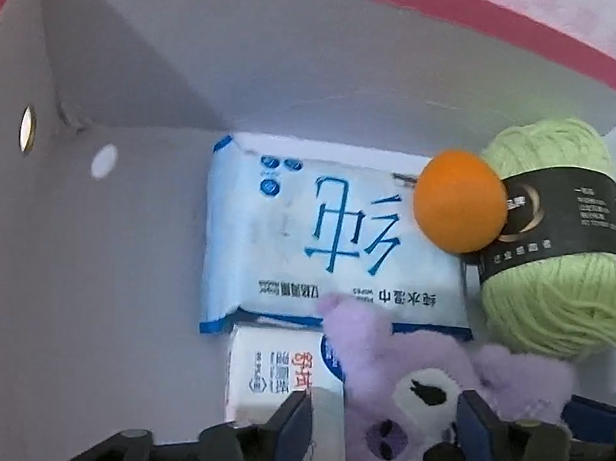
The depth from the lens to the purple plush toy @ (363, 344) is 17 cm.
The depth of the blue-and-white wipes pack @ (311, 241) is 19 cm.
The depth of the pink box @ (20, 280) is 14 cm.
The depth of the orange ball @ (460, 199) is 19 cm.
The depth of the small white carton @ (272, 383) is 17 cm.
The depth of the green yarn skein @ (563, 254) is 19 cm.
